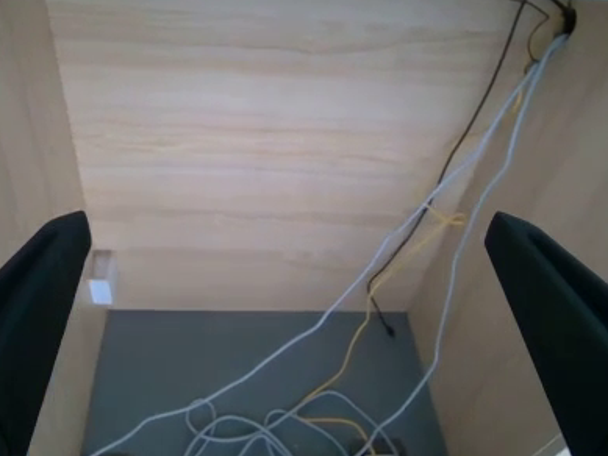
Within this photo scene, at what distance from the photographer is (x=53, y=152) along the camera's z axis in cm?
70.5

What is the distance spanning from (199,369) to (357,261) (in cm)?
38.8

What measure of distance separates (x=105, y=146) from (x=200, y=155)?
0.151 m

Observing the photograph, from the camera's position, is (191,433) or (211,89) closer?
(211,89)

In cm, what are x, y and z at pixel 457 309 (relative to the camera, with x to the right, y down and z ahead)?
(28.1, 15.7, 101.4)

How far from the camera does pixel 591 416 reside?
0.098 meters

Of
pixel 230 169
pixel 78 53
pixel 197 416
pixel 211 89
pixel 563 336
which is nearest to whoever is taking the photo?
pixel 563 336

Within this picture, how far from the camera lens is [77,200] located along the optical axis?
2.729 feet

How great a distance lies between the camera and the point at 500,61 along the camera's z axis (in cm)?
82.6

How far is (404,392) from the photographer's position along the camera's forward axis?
1093mm

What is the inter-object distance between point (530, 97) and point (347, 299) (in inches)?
21.39

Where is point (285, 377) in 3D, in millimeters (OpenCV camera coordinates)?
(-40, 307, 1066)

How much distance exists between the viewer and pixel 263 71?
0.776 m

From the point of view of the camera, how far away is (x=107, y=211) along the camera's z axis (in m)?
0.911

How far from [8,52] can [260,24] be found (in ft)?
1.059

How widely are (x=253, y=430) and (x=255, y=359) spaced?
0.476 ft

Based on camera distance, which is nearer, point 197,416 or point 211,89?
point 211,89

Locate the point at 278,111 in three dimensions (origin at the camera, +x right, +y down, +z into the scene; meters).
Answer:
(-0.041, -0.176, 0.826)

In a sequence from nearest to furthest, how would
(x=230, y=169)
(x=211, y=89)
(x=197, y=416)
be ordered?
(x=211, y=89)
(x=230, y=169)
(x=197, y=416)

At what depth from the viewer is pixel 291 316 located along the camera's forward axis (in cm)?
116.0

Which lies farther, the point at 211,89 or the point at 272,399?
the point at 272,399

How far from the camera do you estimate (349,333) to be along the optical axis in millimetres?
1156

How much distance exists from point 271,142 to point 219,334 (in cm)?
45.4
